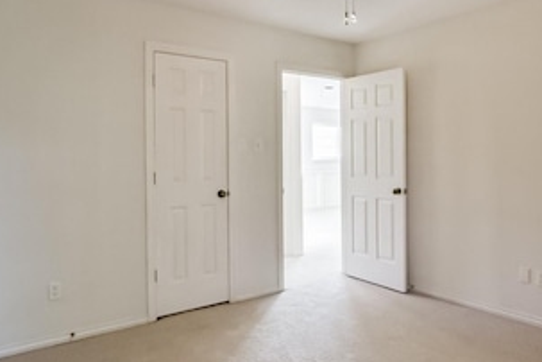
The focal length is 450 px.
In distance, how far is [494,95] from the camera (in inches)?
129

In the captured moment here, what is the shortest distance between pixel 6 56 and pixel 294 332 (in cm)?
261

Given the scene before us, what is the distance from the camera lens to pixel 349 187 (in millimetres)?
4483

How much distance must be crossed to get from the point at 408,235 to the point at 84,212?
2717 mm

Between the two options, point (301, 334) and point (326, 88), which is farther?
point (326, 88)

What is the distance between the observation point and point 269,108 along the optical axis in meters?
4.04

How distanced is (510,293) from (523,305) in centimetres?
12

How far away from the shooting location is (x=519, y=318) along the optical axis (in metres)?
3.21

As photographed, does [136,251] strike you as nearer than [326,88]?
Yes

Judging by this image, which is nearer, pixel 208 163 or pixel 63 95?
pixel 63 95

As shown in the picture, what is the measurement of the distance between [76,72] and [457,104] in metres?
2.93

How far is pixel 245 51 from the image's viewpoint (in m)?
3.90

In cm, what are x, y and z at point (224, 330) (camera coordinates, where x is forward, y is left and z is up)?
(333, 29, -105)

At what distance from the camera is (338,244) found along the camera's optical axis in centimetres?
608

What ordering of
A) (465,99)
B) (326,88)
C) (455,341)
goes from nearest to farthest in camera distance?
(455,341) → (465,99) → (326,88)

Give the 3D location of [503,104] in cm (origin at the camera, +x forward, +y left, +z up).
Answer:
(322, -183, 60)

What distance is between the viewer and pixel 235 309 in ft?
12.4

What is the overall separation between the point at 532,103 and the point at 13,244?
3661 millimetres

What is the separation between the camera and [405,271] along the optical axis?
3970 mm

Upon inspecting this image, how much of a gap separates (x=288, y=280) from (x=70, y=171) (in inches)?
88.6

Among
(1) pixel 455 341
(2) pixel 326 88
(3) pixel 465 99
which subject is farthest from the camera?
(2) pixel 326 88

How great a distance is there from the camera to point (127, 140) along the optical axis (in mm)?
3451

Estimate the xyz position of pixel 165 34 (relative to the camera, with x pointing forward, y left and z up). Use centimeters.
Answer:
(353, 78, 114)
